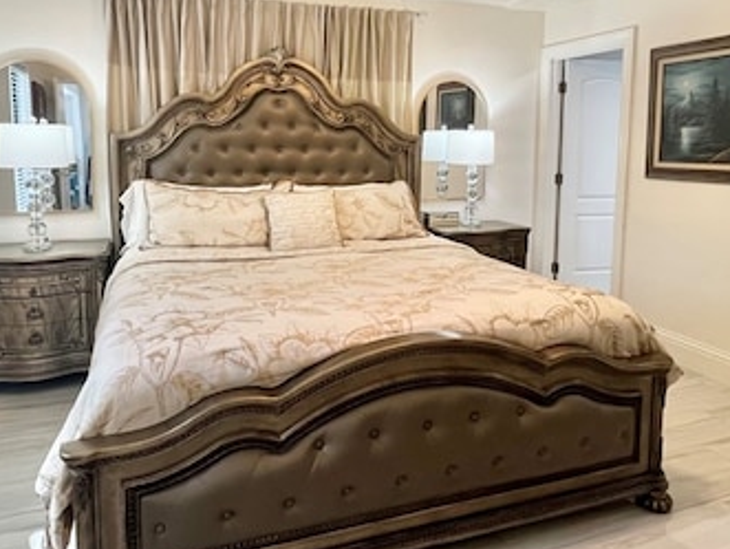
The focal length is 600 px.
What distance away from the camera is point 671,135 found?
12.6 feet

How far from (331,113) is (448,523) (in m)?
2.76

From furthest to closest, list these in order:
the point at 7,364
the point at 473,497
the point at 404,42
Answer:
1. the point at 404,42
2. the point at 7,364
3. the point at 473,497

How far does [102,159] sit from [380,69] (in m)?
2.05

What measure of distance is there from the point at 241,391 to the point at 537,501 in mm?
1192

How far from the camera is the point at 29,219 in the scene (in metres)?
3.61

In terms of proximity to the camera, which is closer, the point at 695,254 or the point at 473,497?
the point at 473,497

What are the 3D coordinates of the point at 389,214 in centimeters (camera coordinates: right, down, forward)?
(15, -40, 377)

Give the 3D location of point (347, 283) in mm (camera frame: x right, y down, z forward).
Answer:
(-76, 18, 2591)

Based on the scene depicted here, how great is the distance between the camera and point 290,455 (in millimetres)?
1881

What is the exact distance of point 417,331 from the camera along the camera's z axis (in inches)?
80.8

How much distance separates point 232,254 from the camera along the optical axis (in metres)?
3.20

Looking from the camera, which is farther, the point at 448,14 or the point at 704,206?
the point at 448,14

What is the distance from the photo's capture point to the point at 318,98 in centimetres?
400

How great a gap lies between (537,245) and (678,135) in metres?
1.61

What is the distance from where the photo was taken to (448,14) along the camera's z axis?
14.5 ft

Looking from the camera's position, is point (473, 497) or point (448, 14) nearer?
point (473, 497)

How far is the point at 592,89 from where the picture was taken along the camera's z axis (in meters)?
4.95

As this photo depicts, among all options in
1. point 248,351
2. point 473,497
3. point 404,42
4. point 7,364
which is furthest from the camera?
point 404,42

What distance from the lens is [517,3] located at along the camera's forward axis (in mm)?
4519

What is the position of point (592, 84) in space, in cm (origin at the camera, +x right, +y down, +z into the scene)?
(194, -164, 494)

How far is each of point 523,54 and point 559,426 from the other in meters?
3.49

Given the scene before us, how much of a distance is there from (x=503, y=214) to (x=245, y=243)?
2.44 metres
